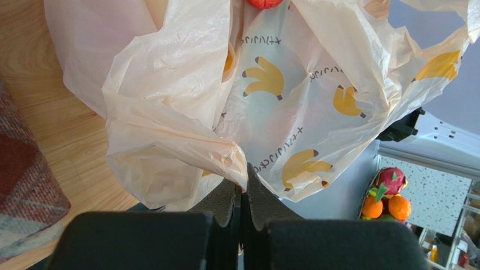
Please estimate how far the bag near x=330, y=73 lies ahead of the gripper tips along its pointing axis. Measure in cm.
12.9

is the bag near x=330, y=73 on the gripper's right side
Yes

